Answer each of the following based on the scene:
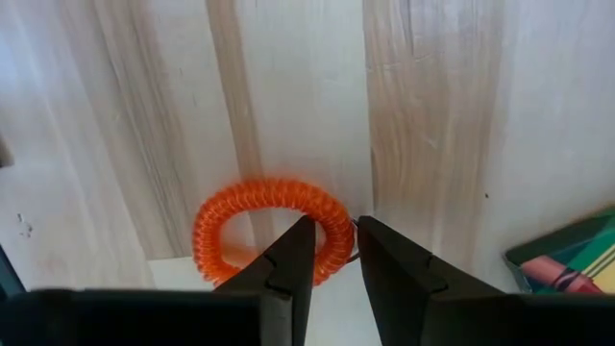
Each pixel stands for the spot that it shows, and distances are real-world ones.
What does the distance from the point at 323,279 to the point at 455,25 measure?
87 millimetres

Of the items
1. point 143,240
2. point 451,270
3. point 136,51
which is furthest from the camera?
point 143,240

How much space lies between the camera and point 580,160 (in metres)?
0.097

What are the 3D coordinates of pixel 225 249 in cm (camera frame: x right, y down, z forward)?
(-2.9, 2.6, 11.0)

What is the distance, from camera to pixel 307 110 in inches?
3.64

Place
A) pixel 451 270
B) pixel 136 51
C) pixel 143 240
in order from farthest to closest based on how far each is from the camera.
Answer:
1. pixel 143 240
2. pixel 136 51
3. pixel 451 270

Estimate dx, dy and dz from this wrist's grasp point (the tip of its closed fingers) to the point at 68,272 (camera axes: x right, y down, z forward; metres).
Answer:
(-0.099, 0.018, 0.006)

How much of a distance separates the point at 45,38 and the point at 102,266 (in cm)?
7.7

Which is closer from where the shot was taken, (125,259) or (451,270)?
(451,270)

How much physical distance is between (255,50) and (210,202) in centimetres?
4.8

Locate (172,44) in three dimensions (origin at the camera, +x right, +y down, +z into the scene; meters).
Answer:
(-0.038, -0.036, 0.086)

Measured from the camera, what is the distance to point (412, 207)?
0.103m

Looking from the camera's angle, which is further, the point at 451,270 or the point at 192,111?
the point at 192,111

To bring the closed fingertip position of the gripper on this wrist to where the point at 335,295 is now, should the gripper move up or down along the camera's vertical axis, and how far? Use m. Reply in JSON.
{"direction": "down", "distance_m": 0.027}

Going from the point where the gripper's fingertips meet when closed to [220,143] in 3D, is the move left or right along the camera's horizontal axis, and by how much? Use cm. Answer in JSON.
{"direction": "left", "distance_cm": 3.8}

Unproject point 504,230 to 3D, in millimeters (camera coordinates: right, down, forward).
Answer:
(67, 19, 106)

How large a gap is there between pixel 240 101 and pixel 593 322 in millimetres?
86

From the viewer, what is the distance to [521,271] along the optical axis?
4.07 inches

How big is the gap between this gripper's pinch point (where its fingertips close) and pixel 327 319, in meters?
0.040

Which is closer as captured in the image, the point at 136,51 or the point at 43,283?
the point at 136,51

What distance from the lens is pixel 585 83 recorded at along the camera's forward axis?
88 mm

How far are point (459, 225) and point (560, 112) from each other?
4.5 centimetres

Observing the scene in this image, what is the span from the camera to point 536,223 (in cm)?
10.5

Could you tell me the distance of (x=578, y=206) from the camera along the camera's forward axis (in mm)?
102

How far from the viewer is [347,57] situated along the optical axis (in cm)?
8.7

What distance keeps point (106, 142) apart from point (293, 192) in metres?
0.061

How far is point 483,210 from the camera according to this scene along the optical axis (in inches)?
4.07
